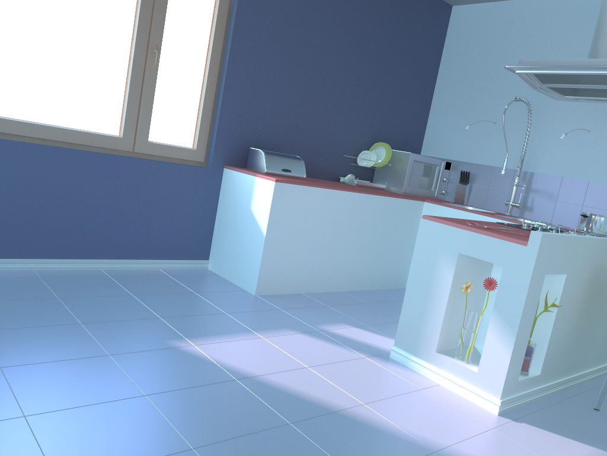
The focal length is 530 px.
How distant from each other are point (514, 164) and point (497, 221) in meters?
0.80

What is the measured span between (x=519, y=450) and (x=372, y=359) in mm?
817

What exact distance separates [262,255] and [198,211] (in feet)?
2.08

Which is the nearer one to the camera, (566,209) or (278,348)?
(278,348)

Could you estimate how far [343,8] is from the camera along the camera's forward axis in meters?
4.03

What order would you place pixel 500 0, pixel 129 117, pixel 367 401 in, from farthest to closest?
pixel 500 0 → pixel 129 117 → pixel 367 401

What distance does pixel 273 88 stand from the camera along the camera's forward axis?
3792mm

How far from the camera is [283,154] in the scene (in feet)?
12.2

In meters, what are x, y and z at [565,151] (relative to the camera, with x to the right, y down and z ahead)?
(2.01, -0.58, 4.02)

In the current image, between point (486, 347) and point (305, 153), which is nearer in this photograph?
point (486, 347)

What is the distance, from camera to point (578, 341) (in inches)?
106

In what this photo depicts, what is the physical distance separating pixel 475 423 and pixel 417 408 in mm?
237

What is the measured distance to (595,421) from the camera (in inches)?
94.0

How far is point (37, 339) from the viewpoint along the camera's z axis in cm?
215

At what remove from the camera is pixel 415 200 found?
4.17 m

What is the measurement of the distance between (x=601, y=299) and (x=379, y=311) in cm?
131

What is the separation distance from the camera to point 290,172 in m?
3.66

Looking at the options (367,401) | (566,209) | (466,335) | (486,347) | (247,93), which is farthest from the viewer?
(566,209)

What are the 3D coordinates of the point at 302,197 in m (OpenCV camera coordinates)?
(-0.01, -0.20, 3.41)

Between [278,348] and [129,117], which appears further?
[129,117]

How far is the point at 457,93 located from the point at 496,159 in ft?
2.45

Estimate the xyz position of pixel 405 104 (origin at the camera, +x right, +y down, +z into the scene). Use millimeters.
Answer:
(921, -1114, 4737)

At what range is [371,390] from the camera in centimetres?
226
